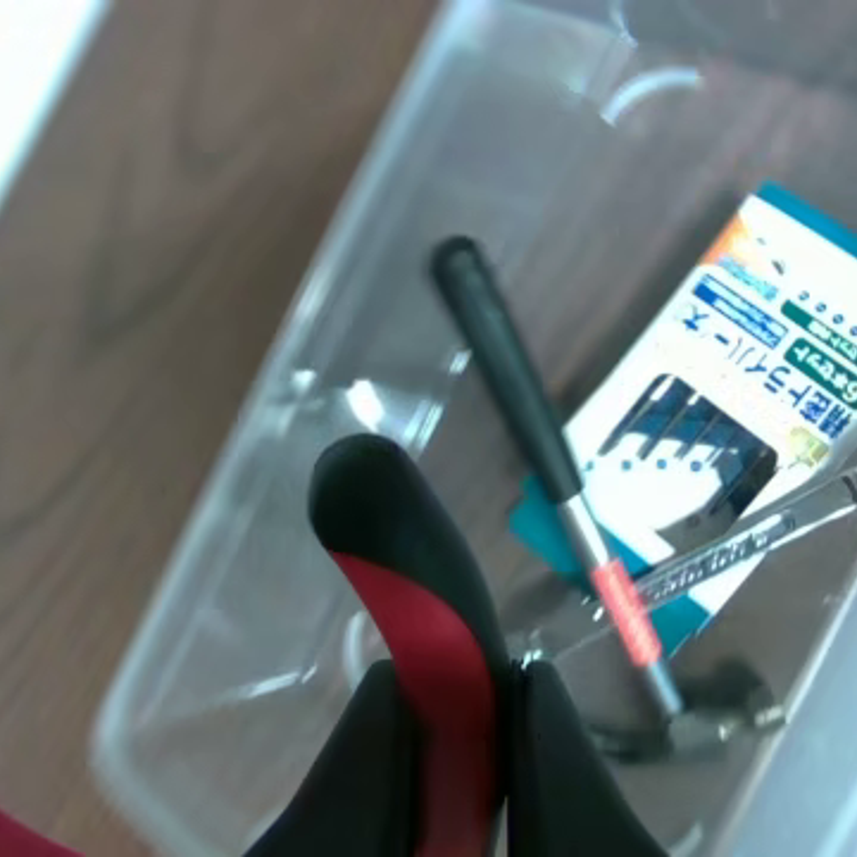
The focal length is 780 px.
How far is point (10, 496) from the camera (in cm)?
37.8
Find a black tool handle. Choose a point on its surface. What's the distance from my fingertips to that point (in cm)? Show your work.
Where the fingertips would meet: pixel (464, 703), depth ≈ 9.5 cm
Black tool handle: pixel (458, 263), depth ≈ 22.6 cm
Forward = object depth - fingertip depth = 22.6 - 9.5 = 13.1 cm
Right of the fingertips ≈ -0.3 cm
Down from the fingertips ≈ -8.2 cm
Straight-line distance = √(forward² + right² + down²) = √(13.1² + (-0.3)² + (-8.2)²) = 15.5 cm
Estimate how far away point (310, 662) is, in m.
0.32
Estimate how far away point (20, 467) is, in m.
0.38
